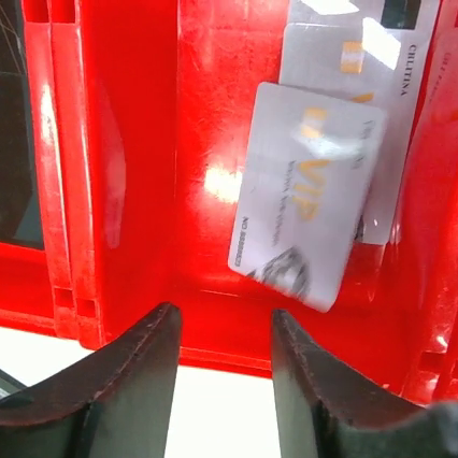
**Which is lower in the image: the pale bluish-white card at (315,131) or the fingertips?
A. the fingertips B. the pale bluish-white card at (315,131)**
A.

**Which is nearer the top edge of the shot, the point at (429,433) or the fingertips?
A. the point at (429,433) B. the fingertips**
B.

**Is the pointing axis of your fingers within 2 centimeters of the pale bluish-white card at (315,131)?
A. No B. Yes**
A.

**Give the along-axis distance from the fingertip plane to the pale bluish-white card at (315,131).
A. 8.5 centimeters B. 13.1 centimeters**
A.

